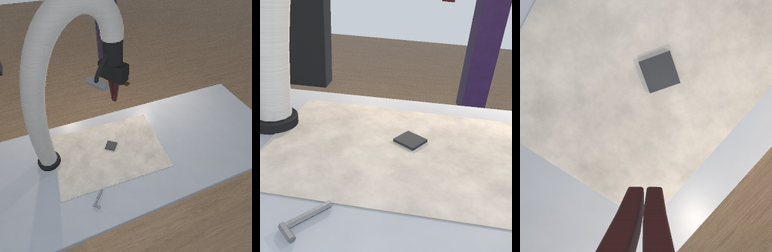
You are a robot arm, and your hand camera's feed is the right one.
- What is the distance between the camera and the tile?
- The camera is 328 millimetres from the tile.
